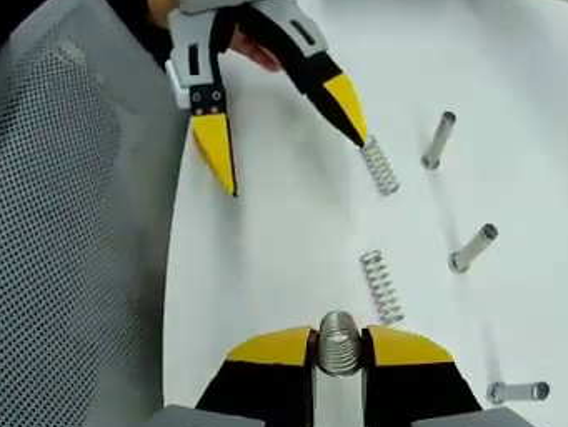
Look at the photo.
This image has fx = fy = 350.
- Euclidean pixel <312, 341>–the spring at <340, 344>: 1.0 cm
- d(pixel <425, 200>, pixel <497, 207>): 6.5 cm
- the spring at <340, 344> observed depth: 11.4 cm
- nearer of pixel <32, 115> and pixel <425, 200>: pixel <32, 115>
